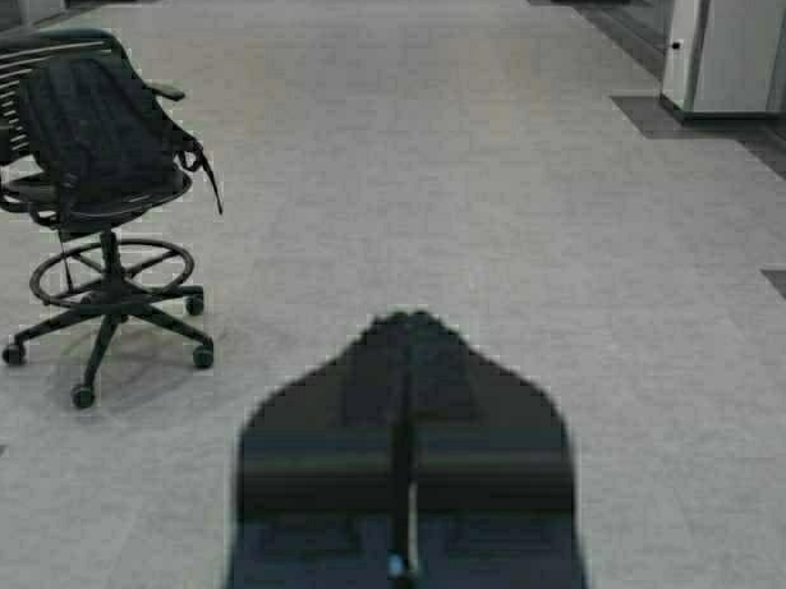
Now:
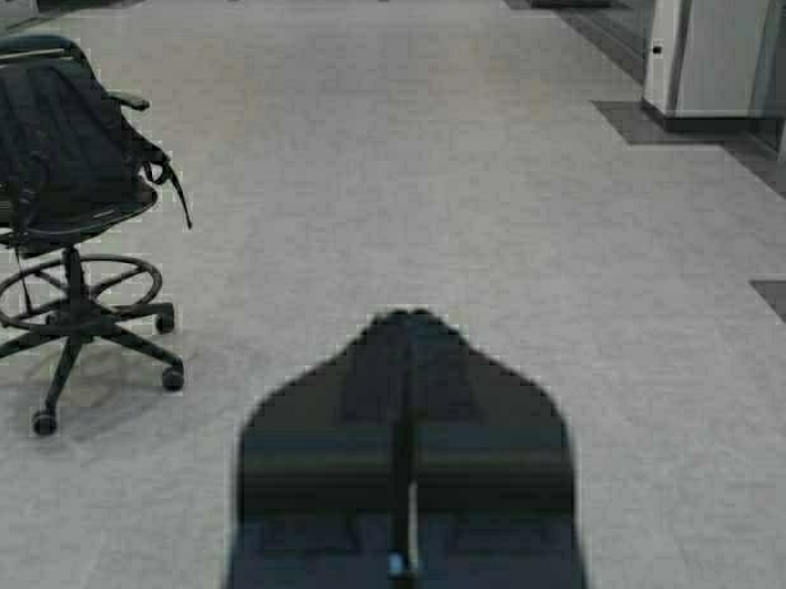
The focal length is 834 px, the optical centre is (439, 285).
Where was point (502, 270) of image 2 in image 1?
[520, 258]
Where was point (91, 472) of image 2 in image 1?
[127, 441]
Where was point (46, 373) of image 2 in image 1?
[85, 350]
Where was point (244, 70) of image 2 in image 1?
[269, 66]
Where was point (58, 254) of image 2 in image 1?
[96, 237]
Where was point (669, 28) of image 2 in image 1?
[688, 27]
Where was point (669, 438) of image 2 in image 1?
[678, 417]
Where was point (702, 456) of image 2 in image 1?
[710, 434]
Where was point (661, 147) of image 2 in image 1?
[679, 141]
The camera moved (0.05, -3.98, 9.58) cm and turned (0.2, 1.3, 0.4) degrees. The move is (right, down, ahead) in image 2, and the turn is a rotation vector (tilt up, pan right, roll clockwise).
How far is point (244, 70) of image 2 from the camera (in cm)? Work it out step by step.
In image 1: (269, 66)
Lens distortion: small
Without the rotation = (269, 66) rotated by (-0.2, -1.3, -0.4) degrees = (248, 69)
Disparity in x = 248 - 244 = 4 px, too small to triangulate
Estimated depth ≈ 606.7 cm
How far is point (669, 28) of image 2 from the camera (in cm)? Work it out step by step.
In image 1: (688, 27)
Lens distortion: small
Without the rotation = (688, 27) rotated by (-0.2, -1.3, -0.4) degrees = (665, 30)
Disparity in x = 665 - 669 = -4 px, too small to triangulate
Estimated depth ≈ 478.7 cm
